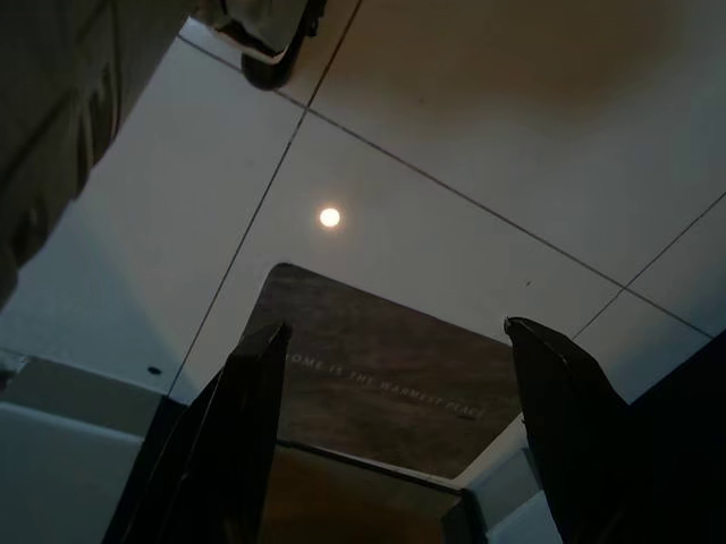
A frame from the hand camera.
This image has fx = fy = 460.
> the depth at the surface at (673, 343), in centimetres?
Somewhere near 79.2 centimetres.
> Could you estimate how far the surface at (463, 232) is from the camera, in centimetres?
Estimated at 65.2 centimetres.
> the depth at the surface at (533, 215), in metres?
It's 0.641 metres away.
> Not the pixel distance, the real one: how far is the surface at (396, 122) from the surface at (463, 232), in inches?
Around 7.3 inches.
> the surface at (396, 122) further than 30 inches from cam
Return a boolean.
false
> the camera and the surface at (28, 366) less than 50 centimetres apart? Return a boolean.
false
